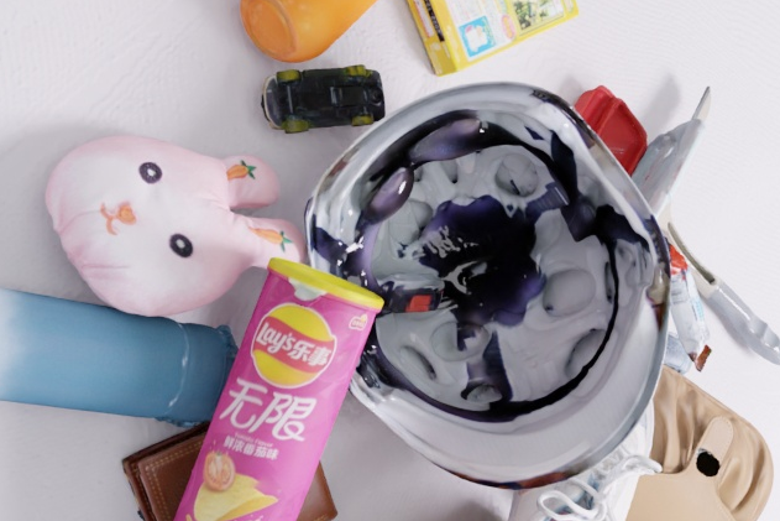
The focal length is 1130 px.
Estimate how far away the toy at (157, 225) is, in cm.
69.6
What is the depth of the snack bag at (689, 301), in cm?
92.9
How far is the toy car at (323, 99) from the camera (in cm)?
77.4
